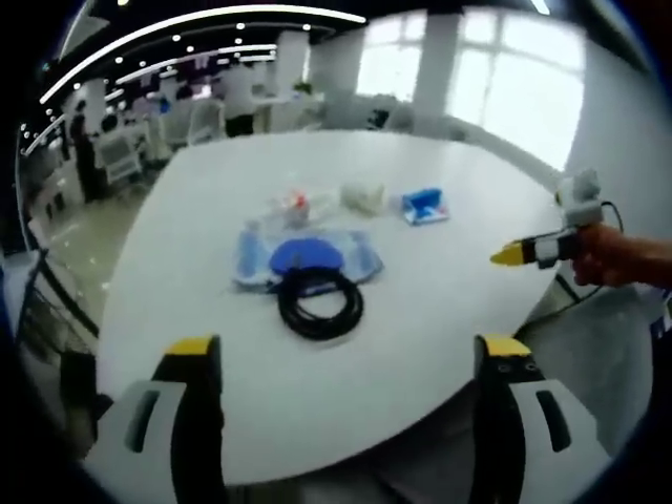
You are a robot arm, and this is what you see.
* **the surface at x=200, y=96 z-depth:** 200 centimetres.
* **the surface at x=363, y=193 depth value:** 45 centimetres.
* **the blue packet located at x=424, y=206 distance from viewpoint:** 50 centimetres.
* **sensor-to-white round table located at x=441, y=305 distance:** 31 centimetres.
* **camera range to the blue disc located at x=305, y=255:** 34 centimetres.
